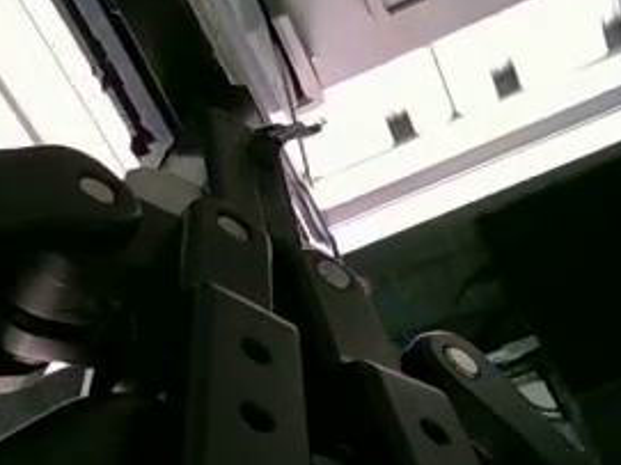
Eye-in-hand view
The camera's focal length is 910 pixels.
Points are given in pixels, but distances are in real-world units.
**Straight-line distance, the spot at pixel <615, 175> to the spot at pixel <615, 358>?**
31.6 centimeters

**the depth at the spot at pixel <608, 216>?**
125.6 centimeters

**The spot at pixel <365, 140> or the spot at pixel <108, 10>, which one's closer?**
The spot at pixel <108, 10>

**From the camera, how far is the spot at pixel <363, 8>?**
30.5 centimeters

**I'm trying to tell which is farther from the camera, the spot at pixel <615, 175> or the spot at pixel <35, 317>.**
The spot at pixel <615, 175>

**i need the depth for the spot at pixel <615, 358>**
108.3 centimeters

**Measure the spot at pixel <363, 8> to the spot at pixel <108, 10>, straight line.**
17.2 centimeters

